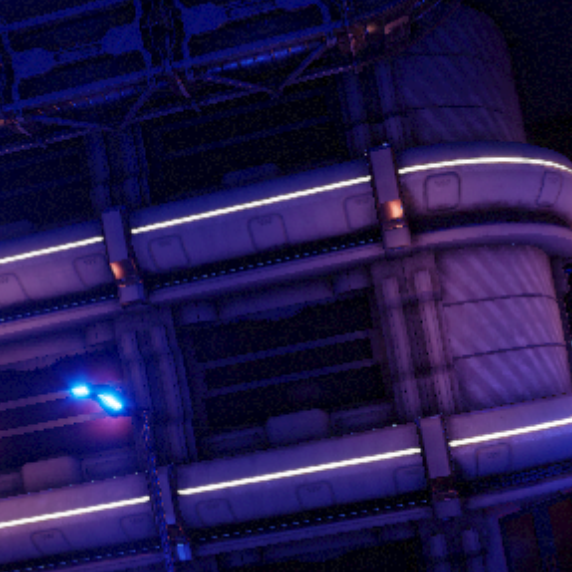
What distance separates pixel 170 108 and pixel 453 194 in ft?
15.5

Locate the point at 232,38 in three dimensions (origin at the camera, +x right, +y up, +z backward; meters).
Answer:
(-0.65, 3.27, -9.89)

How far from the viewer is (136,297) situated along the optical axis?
11929mm

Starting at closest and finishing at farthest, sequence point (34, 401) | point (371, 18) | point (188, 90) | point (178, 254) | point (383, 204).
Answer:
point (371, 18), point (188, 90), point (383, 204), point (178, 254), point (34, 401)

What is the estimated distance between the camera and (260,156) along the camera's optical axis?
13261 millimetres

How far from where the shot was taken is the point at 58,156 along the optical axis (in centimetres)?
1409

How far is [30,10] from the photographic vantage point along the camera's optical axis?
12.5 metres

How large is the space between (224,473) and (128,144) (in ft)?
21.5

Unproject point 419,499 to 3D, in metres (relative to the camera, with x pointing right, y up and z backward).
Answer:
(2.35, -3.74, -10.49)

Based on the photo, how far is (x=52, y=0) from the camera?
1235cm

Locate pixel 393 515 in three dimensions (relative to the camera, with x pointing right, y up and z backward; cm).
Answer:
(188, -399, -1041)

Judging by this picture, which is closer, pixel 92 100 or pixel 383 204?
pixel 92 100

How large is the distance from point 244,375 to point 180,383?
1211mm

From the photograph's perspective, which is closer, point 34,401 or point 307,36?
point 307,36

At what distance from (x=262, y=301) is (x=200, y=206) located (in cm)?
203

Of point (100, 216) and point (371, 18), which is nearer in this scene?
point (371, 18)

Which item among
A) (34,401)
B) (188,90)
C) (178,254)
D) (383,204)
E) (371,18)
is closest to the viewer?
(371,18)

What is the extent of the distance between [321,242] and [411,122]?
2.86 m

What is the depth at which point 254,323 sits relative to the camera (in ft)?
41.5

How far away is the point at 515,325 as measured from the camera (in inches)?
464

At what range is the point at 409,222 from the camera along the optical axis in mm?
11521

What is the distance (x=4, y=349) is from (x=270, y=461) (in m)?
6.13

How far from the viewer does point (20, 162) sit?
1424 cm
